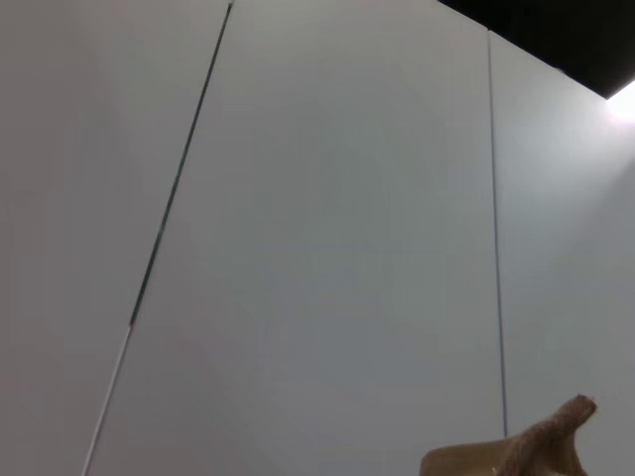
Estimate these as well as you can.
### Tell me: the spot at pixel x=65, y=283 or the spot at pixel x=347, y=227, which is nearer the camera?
the spot at pixel x=65, y=283

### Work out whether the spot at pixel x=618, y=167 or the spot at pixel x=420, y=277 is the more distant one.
the spot at pixel x=618, y=167

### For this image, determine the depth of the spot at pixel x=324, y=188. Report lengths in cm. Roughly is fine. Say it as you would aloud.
sixty-seven centimetres

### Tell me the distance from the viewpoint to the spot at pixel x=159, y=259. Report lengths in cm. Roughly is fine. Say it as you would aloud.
fifty-four centimetres

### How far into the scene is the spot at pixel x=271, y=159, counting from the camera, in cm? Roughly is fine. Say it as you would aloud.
sixty-five centimetres

